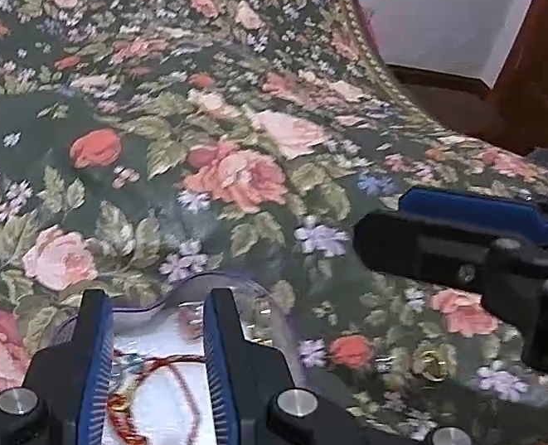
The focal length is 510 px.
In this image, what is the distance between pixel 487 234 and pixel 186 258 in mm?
151

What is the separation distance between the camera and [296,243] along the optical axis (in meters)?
0.263

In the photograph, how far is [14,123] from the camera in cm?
26.4

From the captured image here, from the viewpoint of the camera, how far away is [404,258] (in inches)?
5.70

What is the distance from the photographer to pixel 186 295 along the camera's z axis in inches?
8.21

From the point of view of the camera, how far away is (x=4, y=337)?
0.592 feet

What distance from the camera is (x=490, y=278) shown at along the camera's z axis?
0.395ft

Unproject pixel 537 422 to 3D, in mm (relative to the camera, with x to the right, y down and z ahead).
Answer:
(146, 106, 232)

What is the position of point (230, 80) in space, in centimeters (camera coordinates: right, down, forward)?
(-3.6, -12.2, 42.8)

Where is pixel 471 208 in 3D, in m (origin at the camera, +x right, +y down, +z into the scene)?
(0.070, -0.004, 0.171)

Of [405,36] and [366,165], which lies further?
[405,36]

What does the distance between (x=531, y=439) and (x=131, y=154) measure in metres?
0.265

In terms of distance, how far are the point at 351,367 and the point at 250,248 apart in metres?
0.079

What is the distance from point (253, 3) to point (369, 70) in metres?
0.213

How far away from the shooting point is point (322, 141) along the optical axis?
0.338 meters

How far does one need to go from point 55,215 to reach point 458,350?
22.8 cm

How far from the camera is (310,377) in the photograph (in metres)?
0.233

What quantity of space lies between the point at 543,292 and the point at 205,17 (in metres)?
0.615

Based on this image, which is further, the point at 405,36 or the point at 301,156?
the point at 405,36

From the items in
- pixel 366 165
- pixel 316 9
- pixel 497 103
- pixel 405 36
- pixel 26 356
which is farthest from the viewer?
pixel 497 103

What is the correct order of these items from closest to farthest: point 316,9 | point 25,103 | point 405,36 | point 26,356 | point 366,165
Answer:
point 26,356
point 25,103
point 366,165
point 316,9
point 405,36

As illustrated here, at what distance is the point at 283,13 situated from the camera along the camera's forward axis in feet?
2.411

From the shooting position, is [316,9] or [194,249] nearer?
[194,249]
